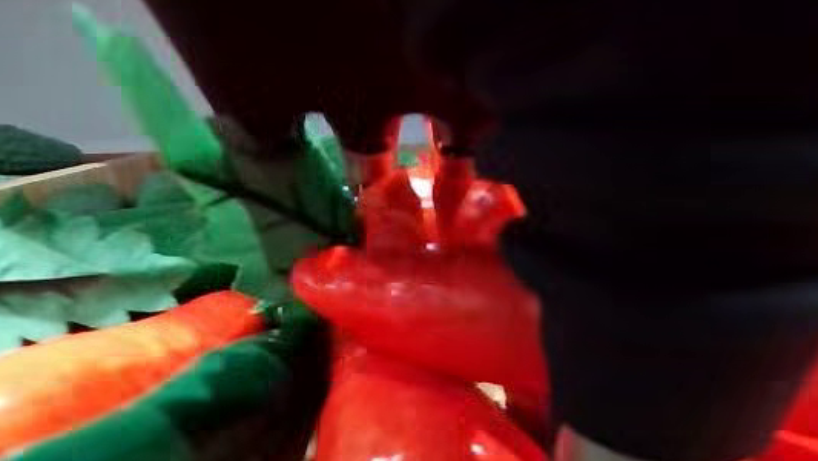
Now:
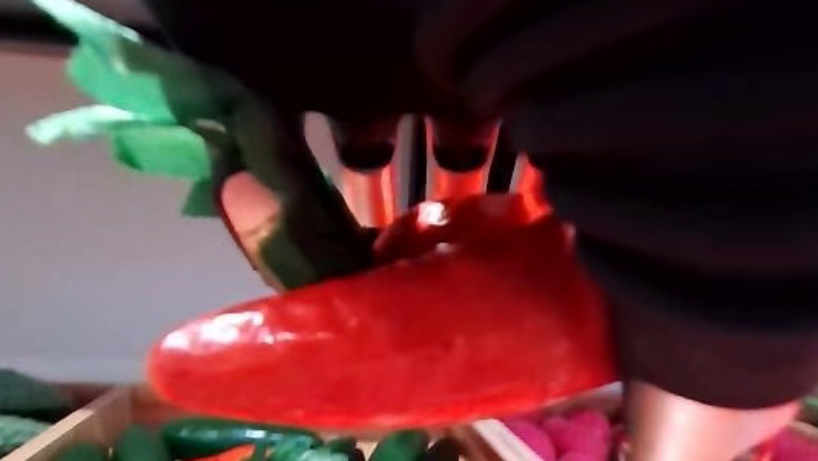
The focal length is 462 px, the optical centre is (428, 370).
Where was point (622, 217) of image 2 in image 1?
on the gripper
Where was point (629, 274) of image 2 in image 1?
on the gripper
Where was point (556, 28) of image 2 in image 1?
on the gripper
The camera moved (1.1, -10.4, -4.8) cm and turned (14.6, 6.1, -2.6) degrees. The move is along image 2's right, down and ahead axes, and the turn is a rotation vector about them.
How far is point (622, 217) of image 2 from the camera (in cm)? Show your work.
Same point in image 1: it moves with the camera, so can't triangulate
Estimated depth ~ 6.3 cm
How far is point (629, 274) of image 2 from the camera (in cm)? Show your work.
Same point in image 1: it moves with the camera, so can't triangulate
Estimated depth ~ 6.9 cm
